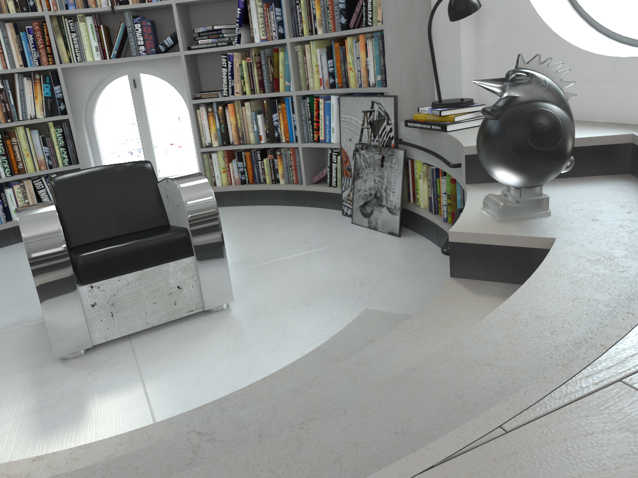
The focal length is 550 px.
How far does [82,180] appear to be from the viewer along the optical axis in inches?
110

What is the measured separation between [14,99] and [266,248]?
2418 mm

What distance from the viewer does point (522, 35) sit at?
3.01m

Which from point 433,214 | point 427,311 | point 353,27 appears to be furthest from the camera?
point 353,27

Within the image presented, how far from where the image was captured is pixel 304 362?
185 centimetres

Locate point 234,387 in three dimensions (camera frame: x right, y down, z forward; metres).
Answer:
(-0.31, 0.62, 2.06)

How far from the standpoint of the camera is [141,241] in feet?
8.08

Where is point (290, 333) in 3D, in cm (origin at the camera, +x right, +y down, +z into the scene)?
(-12, 49, 242)

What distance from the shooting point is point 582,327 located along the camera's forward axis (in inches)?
47.6

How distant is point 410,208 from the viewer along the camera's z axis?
3524 millimetres

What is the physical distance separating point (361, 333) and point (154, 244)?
41.8 inches

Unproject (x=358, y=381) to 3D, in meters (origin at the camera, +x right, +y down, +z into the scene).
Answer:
(0.10, 0.41, 1.40)

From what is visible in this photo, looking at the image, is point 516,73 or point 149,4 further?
point 149,4

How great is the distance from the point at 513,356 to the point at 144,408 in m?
1.39

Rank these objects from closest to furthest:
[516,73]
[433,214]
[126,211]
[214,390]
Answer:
1. [516,73]
2. [214,390]
3. [126,211]
4. [433,214]

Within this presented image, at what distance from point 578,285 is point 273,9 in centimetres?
334

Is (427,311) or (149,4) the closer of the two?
(427,311)

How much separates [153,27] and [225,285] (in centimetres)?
269

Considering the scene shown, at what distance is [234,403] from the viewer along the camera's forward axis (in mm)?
1668

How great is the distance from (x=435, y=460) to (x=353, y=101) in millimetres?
3285

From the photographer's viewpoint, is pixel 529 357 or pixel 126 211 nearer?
pixel 529 357

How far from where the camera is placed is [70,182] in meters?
2.76

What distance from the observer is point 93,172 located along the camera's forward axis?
2.83 meters
